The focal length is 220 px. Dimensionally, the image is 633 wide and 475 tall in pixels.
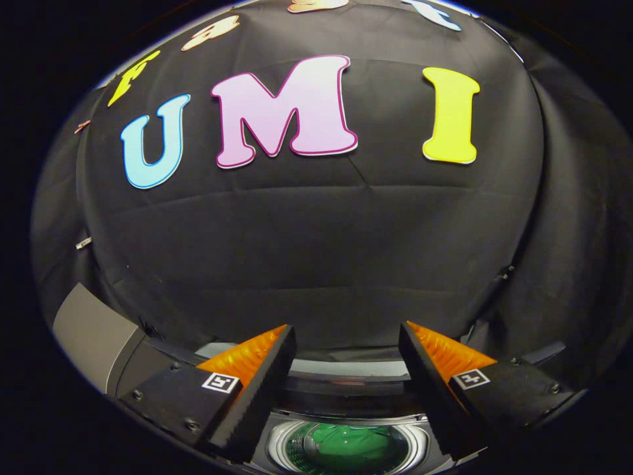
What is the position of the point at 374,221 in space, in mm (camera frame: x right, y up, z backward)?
(147, 47, -538)

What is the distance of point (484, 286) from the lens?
2.060 ft

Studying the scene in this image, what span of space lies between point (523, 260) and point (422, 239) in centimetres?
44.8

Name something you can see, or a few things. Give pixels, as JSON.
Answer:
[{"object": "clothes", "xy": [345, 443]}, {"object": "washing machine", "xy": [348, 389]}, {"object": "grey flat panel", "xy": [92, 333]}]

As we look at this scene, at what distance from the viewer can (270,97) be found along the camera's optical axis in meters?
0.39

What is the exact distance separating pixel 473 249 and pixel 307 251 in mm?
516

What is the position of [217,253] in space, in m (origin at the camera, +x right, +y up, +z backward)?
(-0.314, -0.054, -0.634)

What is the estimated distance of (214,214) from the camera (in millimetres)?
564

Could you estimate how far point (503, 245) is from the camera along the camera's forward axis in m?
0.53

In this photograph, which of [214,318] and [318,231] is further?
[214,318]

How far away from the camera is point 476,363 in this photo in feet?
0.22

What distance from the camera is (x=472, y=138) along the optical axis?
1.267 feet

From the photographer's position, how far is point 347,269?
623 millimetres

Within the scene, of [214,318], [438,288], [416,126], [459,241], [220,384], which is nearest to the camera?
[220,384]

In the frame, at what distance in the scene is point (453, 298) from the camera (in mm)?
663

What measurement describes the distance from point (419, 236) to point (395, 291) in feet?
0.78

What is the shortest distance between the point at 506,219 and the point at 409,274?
392 mm
